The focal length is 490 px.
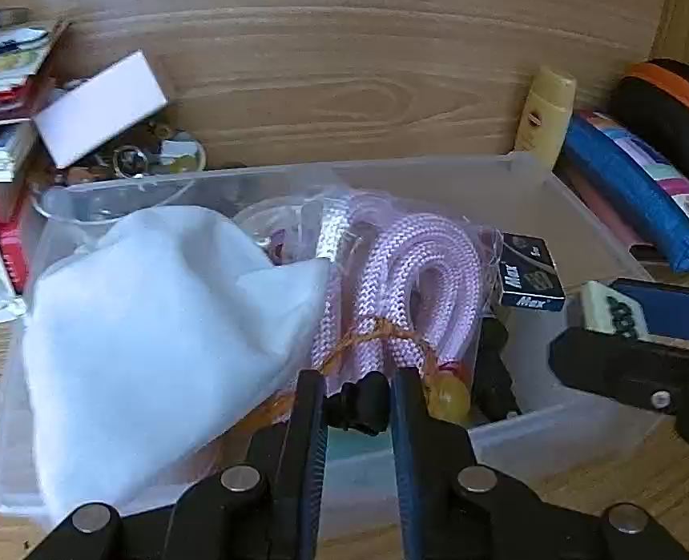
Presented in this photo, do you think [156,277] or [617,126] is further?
[617,126]

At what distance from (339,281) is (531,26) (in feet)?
1.01

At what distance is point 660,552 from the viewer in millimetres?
55

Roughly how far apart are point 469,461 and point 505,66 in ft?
1.17

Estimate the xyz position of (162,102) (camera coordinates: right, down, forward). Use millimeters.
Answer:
(-95, -91, 231)

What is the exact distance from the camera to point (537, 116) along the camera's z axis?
0.35m

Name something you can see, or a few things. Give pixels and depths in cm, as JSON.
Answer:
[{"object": "small black knob", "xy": [360, 404], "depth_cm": 12.2}]

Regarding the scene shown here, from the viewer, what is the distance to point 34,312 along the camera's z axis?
120mm

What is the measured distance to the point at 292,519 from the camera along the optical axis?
0.07 meters

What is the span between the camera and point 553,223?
0.814ft

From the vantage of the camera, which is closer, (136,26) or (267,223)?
(267,223)

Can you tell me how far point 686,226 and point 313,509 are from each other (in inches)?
12.07

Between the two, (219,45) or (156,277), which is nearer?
(156,277)

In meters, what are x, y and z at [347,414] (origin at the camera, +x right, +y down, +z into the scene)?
(0.001, 0.035, 0.124)

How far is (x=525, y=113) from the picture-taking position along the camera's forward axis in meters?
0.37

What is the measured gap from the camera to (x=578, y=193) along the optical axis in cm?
38.6

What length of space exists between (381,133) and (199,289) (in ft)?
0.90

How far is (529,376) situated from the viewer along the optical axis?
0.19 m
